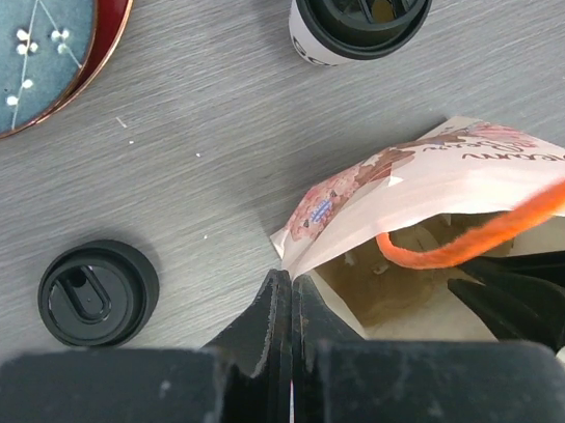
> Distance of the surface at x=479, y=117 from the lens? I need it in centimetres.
39.1 cm
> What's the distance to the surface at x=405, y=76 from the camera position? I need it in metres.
0.375 m
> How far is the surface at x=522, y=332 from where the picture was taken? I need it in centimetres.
21.6 cm
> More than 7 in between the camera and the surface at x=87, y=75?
yes
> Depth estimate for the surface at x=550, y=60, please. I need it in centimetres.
39.3 cm
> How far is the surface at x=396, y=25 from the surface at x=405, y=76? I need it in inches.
5.7 in
